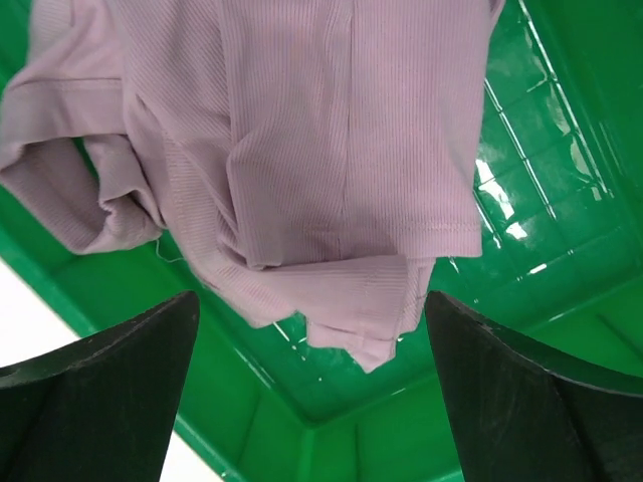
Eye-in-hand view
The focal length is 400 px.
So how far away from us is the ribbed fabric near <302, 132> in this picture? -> ~169 millimetres
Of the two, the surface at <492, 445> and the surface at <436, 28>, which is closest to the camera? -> The surface at <492, 445>
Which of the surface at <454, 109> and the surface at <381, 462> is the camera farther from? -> The surface at <381, 462>
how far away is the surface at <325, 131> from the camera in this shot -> ~171 millimetres
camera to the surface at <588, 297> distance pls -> ~207 millimetres
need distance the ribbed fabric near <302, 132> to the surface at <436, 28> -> ~67 millimetres
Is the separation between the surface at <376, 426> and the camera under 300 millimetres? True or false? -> True
